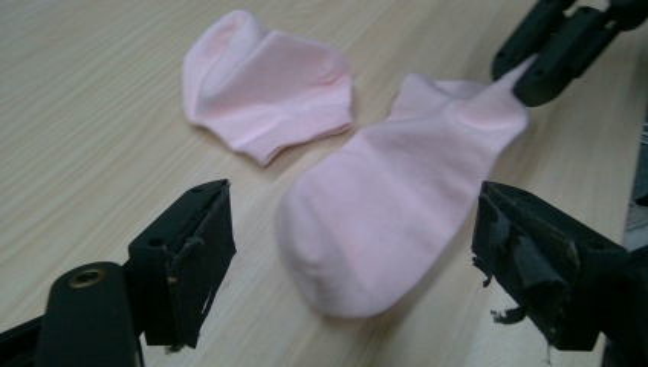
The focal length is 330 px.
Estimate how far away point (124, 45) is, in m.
0.273
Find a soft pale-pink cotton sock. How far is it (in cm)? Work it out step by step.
Pixel: (266, 80)
Endpoints: (237, 150), (294, 36)
Size in pixels = √((294 − 237)² + (150 − 36)²) = 127 px
Physical size ≈ 7.5 cm
Depth = focal length × physical size / size in pixels = 330 × 7.5 / 127 = 19.5 cm
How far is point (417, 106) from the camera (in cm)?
19.5
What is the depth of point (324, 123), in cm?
19.7
